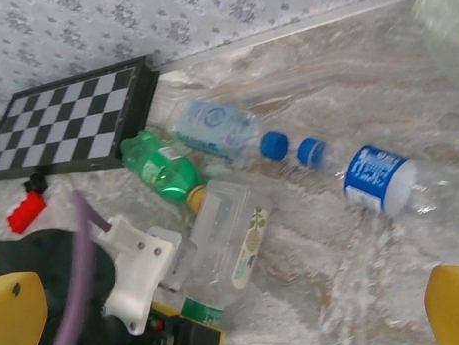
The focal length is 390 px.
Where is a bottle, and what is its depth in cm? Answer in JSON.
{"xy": [164, 170], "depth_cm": 46.1}
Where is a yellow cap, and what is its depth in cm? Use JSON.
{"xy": [195, 199], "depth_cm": 43.8}
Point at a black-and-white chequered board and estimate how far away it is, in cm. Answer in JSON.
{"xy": [67, 125], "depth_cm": 64.3}
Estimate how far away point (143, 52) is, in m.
0.674
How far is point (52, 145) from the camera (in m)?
0.636
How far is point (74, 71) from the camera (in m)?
0.732
